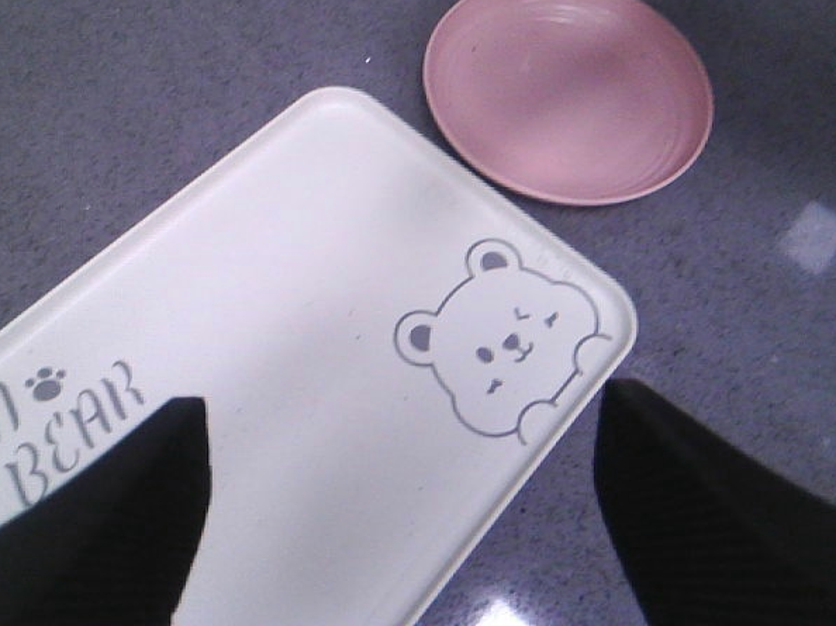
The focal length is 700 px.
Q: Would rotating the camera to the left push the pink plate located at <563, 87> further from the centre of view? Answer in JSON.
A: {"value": "yes"}
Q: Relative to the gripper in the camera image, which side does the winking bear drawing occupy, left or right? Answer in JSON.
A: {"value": "right"}
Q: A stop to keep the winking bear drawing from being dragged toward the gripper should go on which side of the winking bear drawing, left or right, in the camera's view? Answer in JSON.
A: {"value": "left"}
